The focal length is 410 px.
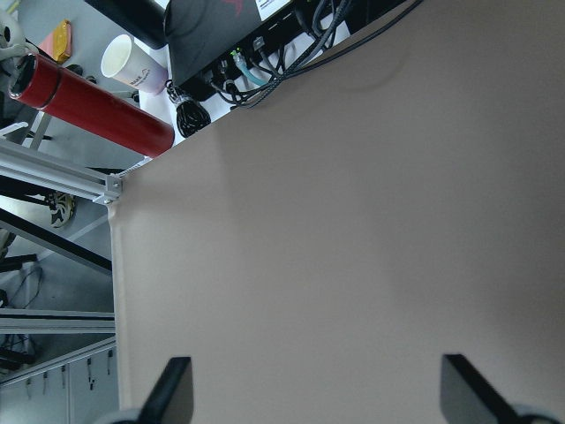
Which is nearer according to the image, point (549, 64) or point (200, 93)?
point (549, 64)

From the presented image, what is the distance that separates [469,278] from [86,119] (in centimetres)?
50.8

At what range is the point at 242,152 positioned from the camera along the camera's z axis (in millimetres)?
546

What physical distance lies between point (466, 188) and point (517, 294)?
3.84 inches

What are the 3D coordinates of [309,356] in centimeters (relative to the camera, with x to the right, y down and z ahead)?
(2.6, 13.9, 40.1)

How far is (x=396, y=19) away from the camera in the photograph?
0.444 meters

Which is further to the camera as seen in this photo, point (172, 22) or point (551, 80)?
point (172, 22)

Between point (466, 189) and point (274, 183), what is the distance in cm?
22.0

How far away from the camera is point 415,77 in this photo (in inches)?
16.54

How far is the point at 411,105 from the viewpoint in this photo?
41.3cm

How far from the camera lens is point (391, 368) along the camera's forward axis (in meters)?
0.351

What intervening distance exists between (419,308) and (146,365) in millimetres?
369

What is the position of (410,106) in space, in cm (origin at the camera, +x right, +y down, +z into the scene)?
(12.9, -10.9, 41.4)

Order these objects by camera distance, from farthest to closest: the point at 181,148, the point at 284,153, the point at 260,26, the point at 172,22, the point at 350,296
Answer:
1. the point at 172,22
2. the point at 181,148
3. the point at 260,26
4. the point at 284,153
5. the point at 350,296

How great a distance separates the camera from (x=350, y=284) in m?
0.398

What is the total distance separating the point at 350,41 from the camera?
472 mm

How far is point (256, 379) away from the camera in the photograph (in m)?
0.431

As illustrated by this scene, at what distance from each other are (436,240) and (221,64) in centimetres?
39.5

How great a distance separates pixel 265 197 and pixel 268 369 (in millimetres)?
196

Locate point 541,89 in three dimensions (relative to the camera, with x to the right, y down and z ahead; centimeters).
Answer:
(21.8, -10.5, 34.4)

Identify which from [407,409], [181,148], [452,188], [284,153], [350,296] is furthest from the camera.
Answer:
[181,148]

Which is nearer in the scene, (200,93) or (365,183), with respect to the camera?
(365,183)

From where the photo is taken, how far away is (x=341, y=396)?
0.370 m
